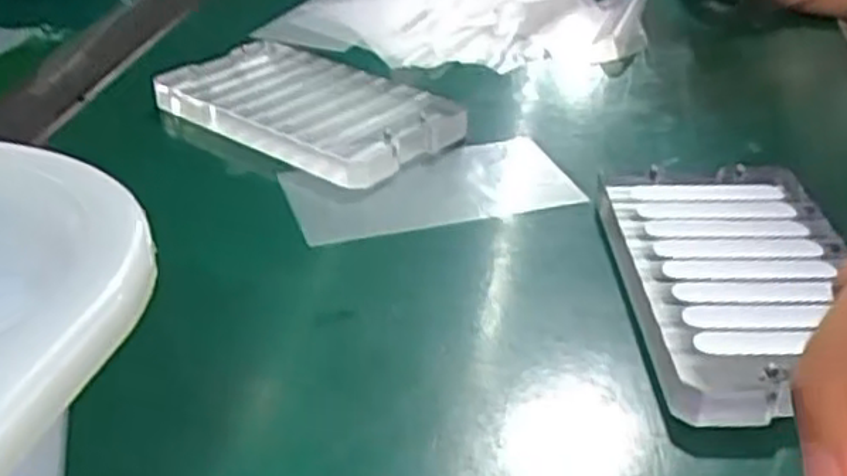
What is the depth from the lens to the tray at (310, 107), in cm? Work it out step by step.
Edge pixels: (175, 69), (432, 156)
Actual size across the line of sight: about 11.4 cm
Size in the image = sqrt((432 - 175)^2 + (156 - 69)^2) = 271 px
Focal length: about 920 px
Distance from the camera = focal length * actual size / size in the image = 920 * 11.4 / 271 = 38.7 cm
